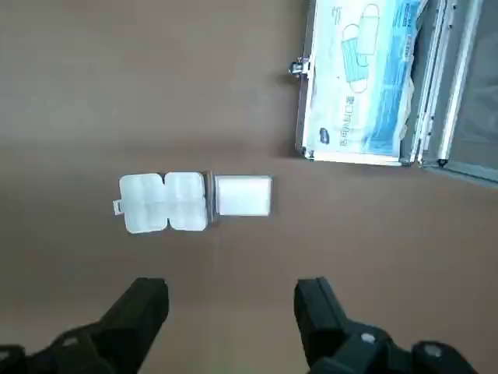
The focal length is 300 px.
spatial distance the smaller white box at pixel (243,195) to the mask packet at pixel (358,94) (cm): 24.9
nearer item, the smaller white box vs the mask packet: mask packet
width (the smaller white box) (cm): 9.8
